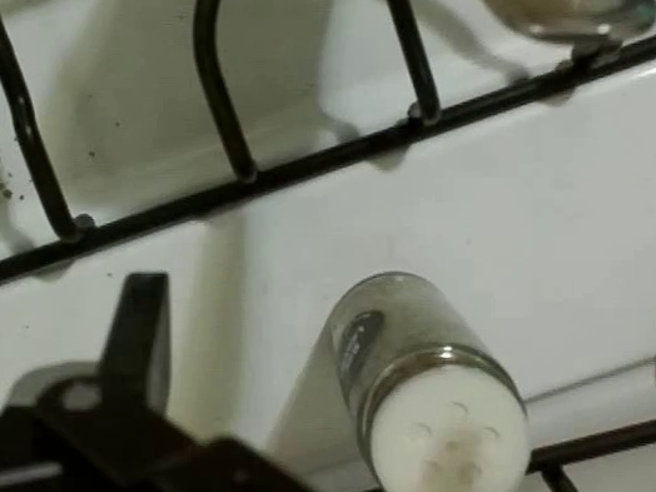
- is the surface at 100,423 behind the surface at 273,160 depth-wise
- Nope.
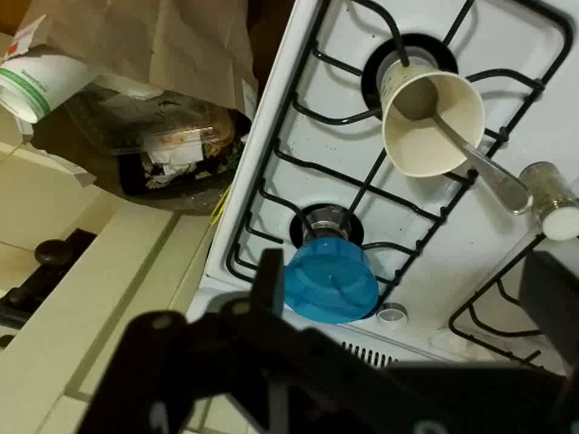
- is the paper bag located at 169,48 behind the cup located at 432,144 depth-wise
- Yep.
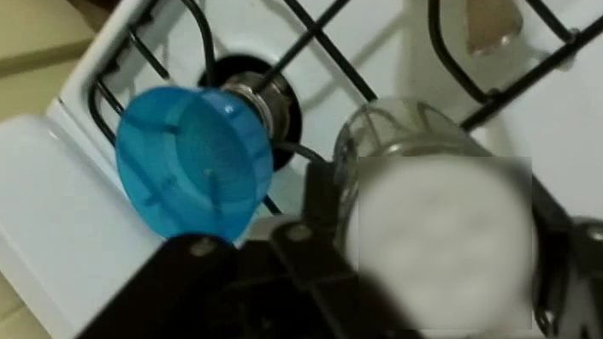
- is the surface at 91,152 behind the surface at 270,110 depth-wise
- Yep.
